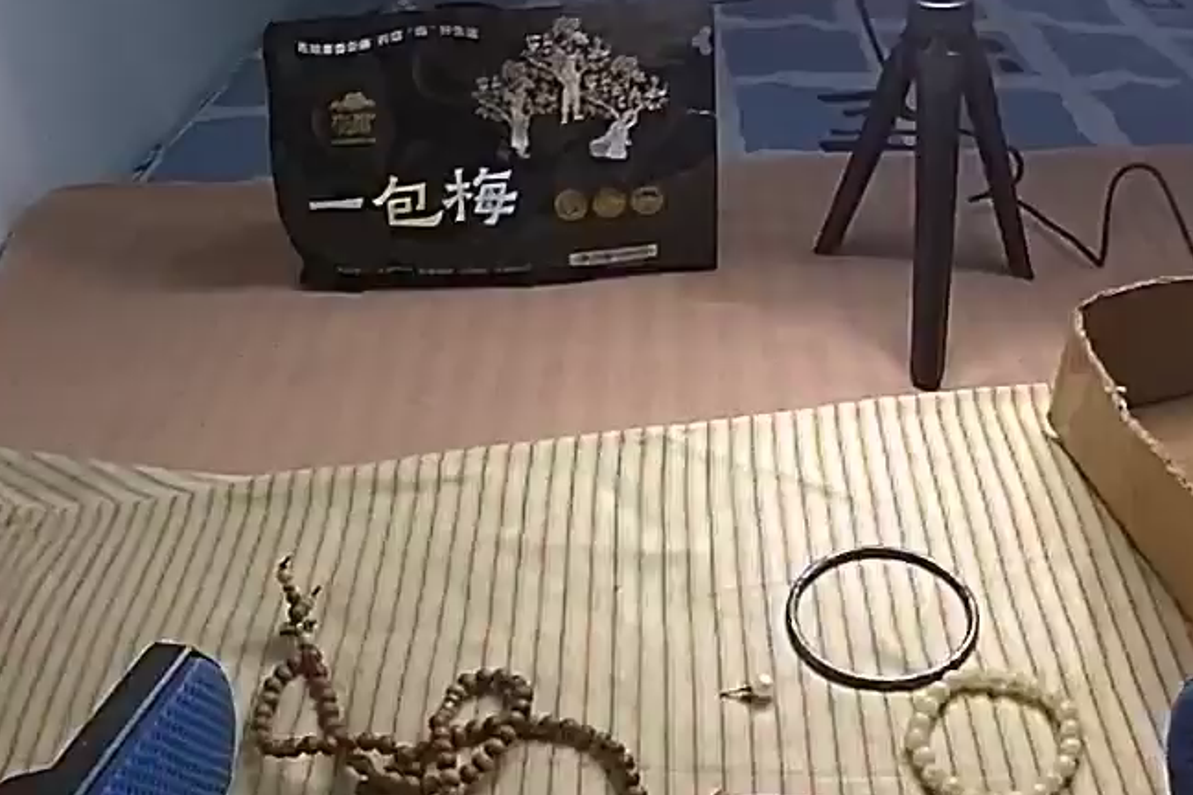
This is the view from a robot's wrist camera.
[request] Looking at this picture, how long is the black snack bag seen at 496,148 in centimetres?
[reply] about 23.2 centimetres
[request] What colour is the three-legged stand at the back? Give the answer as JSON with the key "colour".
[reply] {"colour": "black"}
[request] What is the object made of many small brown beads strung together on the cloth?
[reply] It is a long string of brown beads, like a beaded necklace.
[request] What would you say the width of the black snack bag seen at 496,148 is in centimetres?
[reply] about 14.5 centimetres
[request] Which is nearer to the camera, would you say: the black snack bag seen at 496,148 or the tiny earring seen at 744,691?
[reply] the tiny earring
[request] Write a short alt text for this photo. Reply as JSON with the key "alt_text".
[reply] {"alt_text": "Jewellery on a striped cloth, with a printed package and a stand behind it and a cardboard box at the side"}
